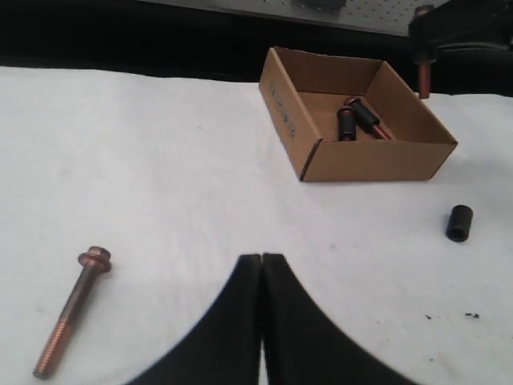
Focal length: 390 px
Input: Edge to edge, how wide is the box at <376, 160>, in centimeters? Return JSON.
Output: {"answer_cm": 18.4}
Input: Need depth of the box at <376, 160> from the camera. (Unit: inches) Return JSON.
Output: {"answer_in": 14.5}
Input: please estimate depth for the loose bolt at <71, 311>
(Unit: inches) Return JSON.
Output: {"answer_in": 8.9}
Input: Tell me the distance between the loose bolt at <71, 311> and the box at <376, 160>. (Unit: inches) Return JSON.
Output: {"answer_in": 10.8}
